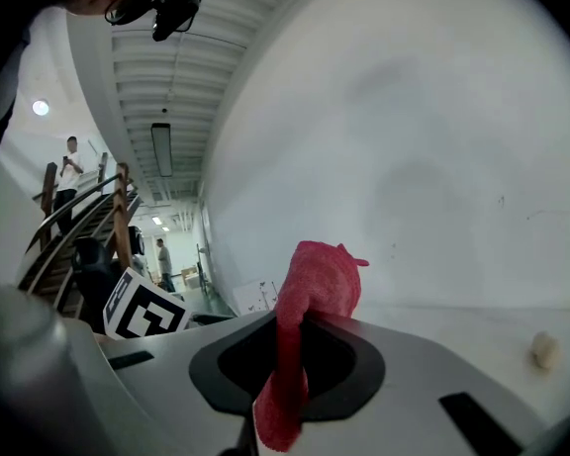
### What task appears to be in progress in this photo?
The gripper appears to be picking up or moving a piece of red fabric.

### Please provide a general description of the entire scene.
The wide-angle view shows a gripper above a pale surface beside a large white wall, with a red fabric item at its jaws. In the background on the left, there are a staircase with wooden posts, a black-and-white marker, and a long white interior. One person stands on the stairs and another stands farther back.

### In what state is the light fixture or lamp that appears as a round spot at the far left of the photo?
Lit

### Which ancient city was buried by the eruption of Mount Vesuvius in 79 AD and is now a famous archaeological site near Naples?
Pompeii

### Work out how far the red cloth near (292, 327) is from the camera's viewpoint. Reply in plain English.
It's roughly 0.082 m from the lens.

